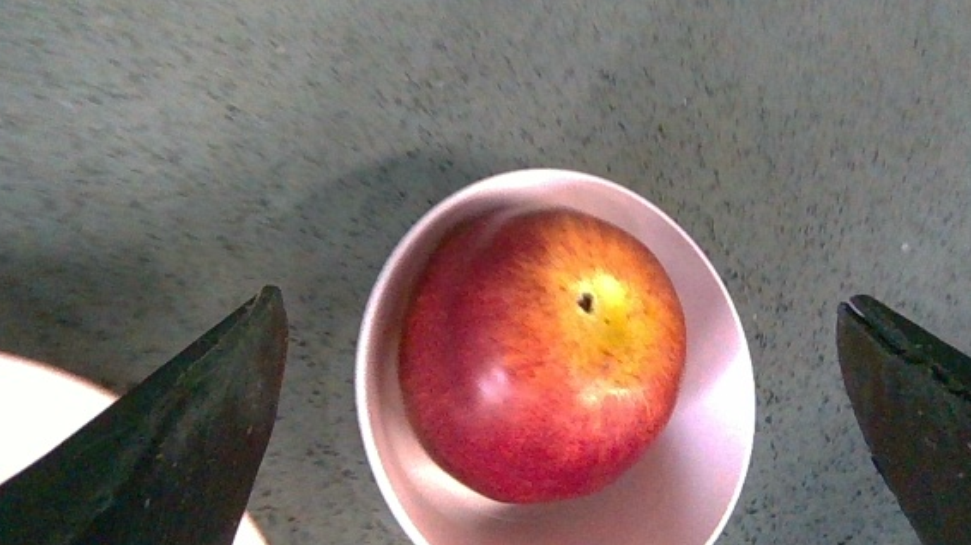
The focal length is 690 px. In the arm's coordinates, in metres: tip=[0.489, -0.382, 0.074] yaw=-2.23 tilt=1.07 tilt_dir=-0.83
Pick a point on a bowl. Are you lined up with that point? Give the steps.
Bowl: at (656, 521)
Going straight down, the gripper lands at: (432, 402)
Gap right in the picture ≈ 0.072 m
Gap up in the picture ≈ -0.023 m
Picture right, in the arm's axes = (cos(yaw), sin(yaw)) = (cos(-2.23), sin(-2.23)) = (-0.612, -0.790)
Picture up, in the arm's axes = (-sin(yaw), cos(yaw)) = (0.790, -0.612)
Move = gap right × picture right + gap up × picture up = 0.072 × (-0.612, -0.790) + (-0.023) × (0.790, -0.612) = (-0.062, -0.043) m
New position = tip + move = (0.489, -0.382) + (-0.062, -0.043) = (0.427, -0.425) m
Length of the move = √((-0.062)² + (-0.043)²) = 0.075 m
Lined up (within 0.02 m)? 0.075 ≥ 0.02, so no
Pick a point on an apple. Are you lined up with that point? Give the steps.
Apple: at (541, 347)
Going straight down, the gripper lands at: (432, 402)
Gap right in the picture ≈ 0.018 m
Gap up in the picture ≈ 0.009 m
Picture right, in the arm's axes = (cos(yaw), sin(yaw)) = (cos(-2.23), sin(-2.23)) = (-0.612, -0.790)
Picture up, in the arm's axes = (-sin(yaw), cos(yaw)) = (0.790, -0.612)
Move = gap right × picture right + gap up × picture up = 0.018 × (-0.612, -0.790) + 0.009 × (0.790, -0.612) = (-0.004, -0.020) m
New position = tip + move = (0.489, -0.382) + (-0.004, -0.020) = (0.485, -0.402) m
Length of the move = √((-0.004)² + (-0.020)²) = 0.02040 m
Lined up (within 0.02 m)? 0.02040 ≥ 0.02, so no
